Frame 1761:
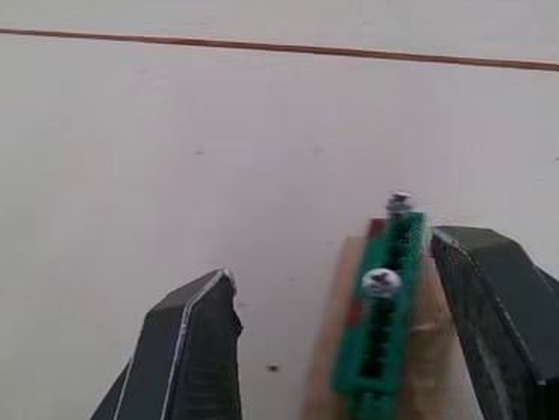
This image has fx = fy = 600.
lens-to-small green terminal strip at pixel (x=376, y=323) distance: 11.3 cm.
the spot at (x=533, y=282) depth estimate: 7.2 cm.
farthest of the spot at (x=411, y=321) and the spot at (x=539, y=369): The spot at (x=411, y=321).
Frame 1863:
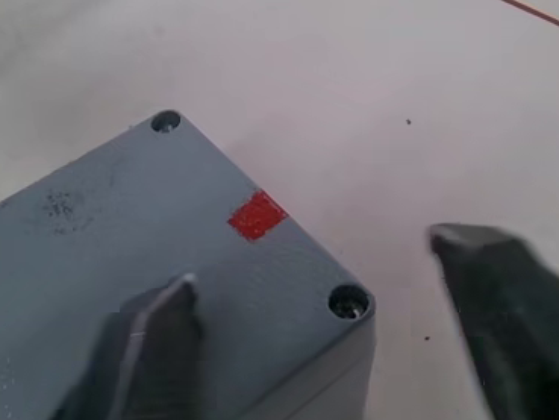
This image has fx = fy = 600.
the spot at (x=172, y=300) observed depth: 10.2 cm.
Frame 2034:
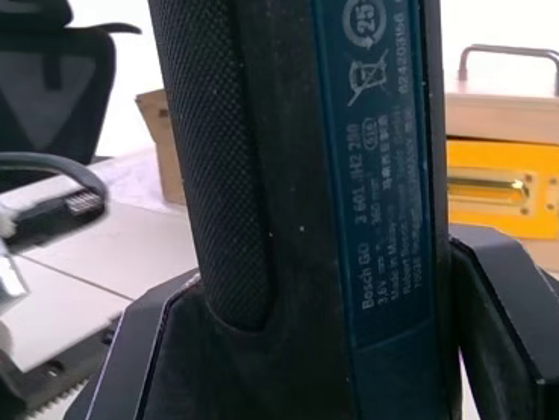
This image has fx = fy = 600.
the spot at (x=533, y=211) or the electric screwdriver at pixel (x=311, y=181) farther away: The spot at (x=533, y=211).
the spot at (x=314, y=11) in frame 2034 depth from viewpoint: 6.2 cm.
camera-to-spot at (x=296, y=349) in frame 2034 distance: 7.4 cm.
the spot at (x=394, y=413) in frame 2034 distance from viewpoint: 7.8 cm.
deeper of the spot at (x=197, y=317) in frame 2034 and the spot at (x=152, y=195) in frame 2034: The spot at (x=152, y=195) in frame 2034.
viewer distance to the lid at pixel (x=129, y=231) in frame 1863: 11.8 cm.
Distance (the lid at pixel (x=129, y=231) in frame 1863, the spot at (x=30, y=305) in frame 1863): 2.4 cm.
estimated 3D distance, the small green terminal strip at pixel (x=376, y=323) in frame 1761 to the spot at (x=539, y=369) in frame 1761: 5.3 cm.
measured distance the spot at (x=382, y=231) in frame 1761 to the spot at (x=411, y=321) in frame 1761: 2.4 cm.
